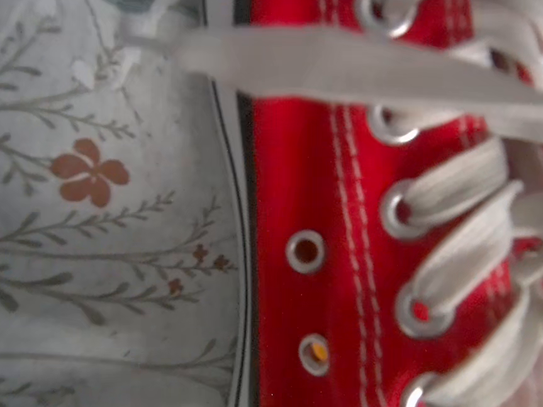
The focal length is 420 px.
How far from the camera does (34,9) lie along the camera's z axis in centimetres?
8.9

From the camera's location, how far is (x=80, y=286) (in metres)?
0.098

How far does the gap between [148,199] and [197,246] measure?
0.017 metres

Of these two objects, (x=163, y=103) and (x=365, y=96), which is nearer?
(x=365, y=96)

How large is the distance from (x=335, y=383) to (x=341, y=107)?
0.048m

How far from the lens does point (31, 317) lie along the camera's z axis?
94mm

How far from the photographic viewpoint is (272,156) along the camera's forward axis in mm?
86

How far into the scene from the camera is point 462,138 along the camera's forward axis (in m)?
0.075

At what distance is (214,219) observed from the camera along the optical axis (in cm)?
11.2

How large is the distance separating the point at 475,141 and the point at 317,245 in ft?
0.111

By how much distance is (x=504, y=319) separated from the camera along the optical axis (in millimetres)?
68

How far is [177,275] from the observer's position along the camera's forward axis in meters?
0.108

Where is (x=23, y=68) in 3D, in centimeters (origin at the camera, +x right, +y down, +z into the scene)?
(-4.8, -2.4, 8.9)

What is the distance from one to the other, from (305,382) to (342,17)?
0.065 m

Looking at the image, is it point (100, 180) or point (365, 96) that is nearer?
point (365, 96)

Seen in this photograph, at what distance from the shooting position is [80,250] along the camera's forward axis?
0.318 feet

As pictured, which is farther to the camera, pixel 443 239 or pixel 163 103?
pixel 163 103

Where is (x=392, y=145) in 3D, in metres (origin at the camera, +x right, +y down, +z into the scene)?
(0.022, -0.010, 0.076)

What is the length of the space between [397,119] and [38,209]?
75 millimetres

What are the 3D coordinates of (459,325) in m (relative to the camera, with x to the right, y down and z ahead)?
(0.033, 0.020, 0.071)
